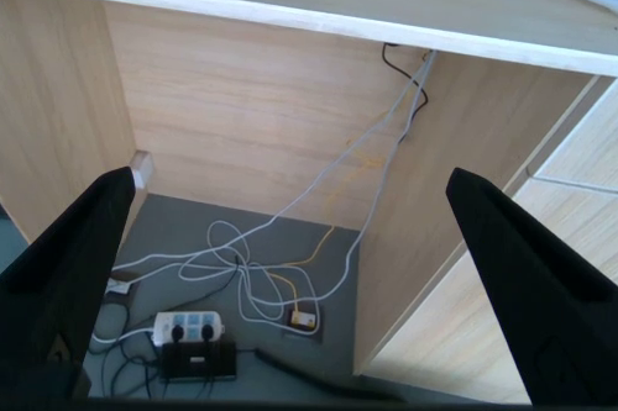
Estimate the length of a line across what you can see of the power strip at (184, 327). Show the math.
Physical span ≈ 18.8 cm
Edges: (153, 330), (223, 325)
Span in the image = √((223 - 153)² + (330 - 325)²) = 70 px
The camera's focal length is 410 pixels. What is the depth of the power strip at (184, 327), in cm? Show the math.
Depth = focal length × physical span / span in the image = 410 × 18.8 / 70 = 110.1 cm
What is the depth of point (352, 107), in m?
1.001
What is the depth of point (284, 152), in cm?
115.0
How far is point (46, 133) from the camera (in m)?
0.776
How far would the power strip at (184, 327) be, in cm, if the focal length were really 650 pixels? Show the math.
Depth = focal length × physical span / span in the image = 650 × 18.8 / 70 = 174.6 cm
